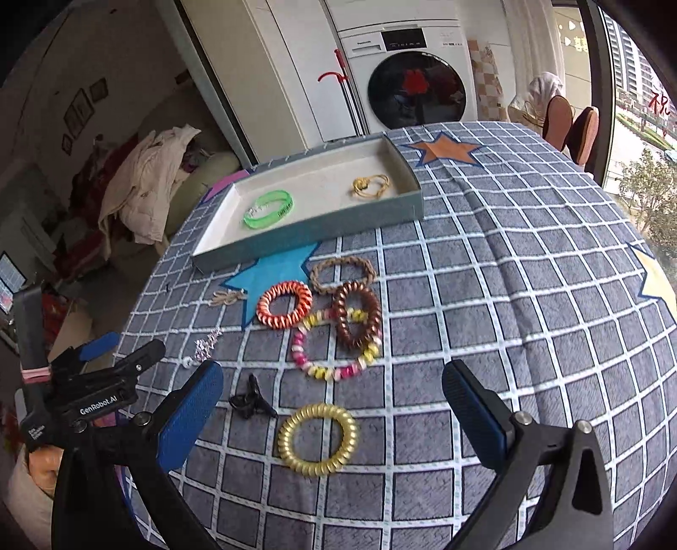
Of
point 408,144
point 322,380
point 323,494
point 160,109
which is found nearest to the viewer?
point 323,494

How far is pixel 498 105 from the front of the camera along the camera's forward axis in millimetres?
897

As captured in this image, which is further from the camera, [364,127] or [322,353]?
[364,127]

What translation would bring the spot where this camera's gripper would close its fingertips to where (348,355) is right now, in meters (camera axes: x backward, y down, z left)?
(-0.064, 0.014, -0.011)

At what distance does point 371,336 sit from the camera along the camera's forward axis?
0.180 metres

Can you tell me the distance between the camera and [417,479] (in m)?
0.121

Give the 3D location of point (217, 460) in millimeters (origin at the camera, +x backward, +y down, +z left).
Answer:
(-161, 138, 91)

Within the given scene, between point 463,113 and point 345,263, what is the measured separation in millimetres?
1297

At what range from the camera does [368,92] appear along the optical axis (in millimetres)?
996

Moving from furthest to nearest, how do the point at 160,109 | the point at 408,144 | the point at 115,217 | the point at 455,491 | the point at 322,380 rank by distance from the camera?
the point at 160,109, the point at 115,217, the point at 408,144, the point at 322,380, the point at 455,491

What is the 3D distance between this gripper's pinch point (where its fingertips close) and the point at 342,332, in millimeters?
69

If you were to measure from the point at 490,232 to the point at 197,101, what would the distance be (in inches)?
63.05

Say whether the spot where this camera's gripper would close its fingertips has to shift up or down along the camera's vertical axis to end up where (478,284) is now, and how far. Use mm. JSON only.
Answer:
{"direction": "up", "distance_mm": 40}

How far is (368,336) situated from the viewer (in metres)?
0.180

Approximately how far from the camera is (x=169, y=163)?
0.931 metres

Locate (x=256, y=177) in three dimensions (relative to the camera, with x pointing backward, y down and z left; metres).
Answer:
(-0.428, -0.202, 0.136)

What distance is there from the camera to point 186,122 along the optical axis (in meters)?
1.092

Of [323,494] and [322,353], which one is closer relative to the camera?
[323,494]

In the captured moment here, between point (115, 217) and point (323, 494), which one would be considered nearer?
point (323, 494)

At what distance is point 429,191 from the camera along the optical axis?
294 mm

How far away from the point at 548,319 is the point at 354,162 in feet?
1.201

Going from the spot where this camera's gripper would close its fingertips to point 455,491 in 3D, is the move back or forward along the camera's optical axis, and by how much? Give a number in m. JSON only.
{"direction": "back", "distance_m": 0.021}

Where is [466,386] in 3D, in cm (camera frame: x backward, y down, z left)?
(-8.1, 3.5, -4.9)

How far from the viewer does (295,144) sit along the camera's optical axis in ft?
3.419

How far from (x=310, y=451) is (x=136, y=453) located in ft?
0.431

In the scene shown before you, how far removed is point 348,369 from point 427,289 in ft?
0.308

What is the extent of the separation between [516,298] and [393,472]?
6.32 inches
